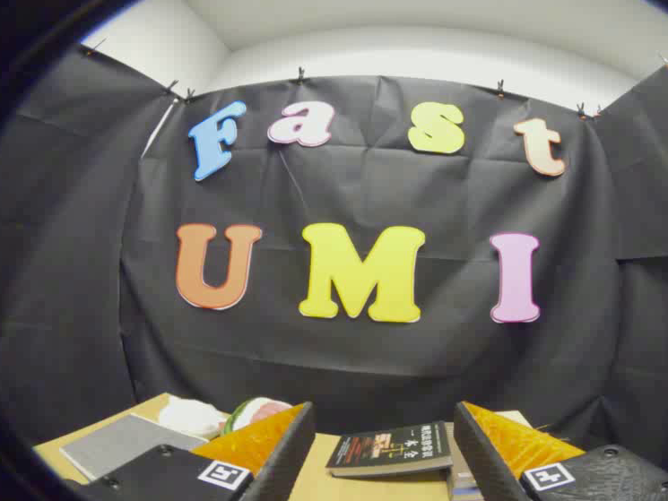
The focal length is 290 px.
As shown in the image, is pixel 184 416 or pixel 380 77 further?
pixel 380 77

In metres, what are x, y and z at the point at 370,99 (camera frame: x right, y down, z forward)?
(0.096, -0.630, 0.902)

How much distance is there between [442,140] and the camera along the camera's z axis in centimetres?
83.2

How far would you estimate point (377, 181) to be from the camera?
2.782 ft

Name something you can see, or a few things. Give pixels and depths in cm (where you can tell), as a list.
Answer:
- flat grey lidded box (120,444)
- dark-covered book (389,448): 43.8 cm

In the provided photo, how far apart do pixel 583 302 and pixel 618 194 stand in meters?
0.49

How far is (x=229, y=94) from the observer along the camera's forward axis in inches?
41.04

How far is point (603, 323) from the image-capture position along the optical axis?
602 mm

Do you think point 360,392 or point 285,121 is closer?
point 360,392

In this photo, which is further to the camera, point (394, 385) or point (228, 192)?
point (228, 192)

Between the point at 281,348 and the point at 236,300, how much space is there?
0.22 meters

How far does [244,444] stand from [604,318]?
1.06 meters

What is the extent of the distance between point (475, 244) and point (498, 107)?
0.65 m

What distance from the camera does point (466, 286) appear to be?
74.9 centimetres

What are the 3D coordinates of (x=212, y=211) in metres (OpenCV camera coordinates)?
(-0.439, -0.163, 0.958)

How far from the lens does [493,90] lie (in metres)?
0.83

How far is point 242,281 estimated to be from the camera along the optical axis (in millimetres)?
881

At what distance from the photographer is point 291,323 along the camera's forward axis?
0.82m
